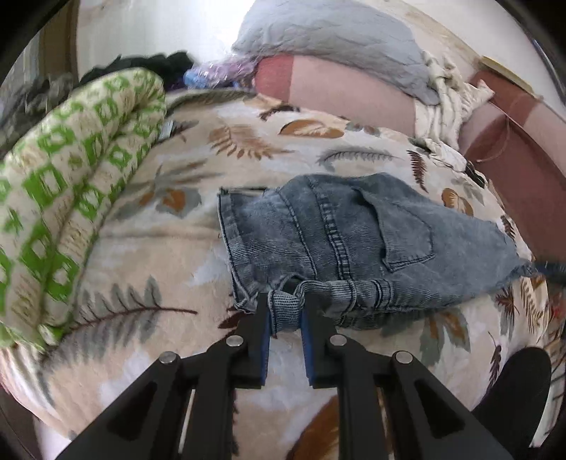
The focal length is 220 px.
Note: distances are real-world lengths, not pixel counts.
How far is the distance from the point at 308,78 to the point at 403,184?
419 millimetres

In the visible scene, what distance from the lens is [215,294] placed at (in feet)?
0.60

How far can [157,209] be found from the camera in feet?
0.76

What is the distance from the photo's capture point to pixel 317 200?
21.2cm

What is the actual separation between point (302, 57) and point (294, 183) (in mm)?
515

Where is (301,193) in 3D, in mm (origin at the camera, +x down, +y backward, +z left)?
(-51, -216, -19)

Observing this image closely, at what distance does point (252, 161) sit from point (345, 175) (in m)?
0.16

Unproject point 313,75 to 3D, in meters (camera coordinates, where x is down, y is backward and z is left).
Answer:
(-0.470, -0.470, -0.087)

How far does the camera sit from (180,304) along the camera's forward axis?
0.17 metres

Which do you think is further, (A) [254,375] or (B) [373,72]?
(B) [373,72]

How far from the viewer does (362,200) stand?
8.69 inches

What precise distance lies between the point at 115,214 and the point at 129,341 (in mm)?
165

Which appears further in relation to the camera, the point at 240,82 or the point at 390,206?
the point at 240,82

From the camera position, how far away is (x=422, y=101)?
0.48 meters

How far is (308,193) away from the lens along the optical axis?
0.22 meters

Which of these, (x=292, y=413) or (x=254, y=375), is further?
(x=292, y=413)

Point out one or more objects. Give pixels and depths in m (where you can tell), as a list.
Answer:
- pink bolster (347, 96): 0.502 m
- rolled green-and-white quilt (64, 184)
- grey pillow (336, 39)
- blue denim pants (354, 241): 0.192 m

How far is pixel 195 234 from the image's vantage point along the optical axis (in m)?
0.22
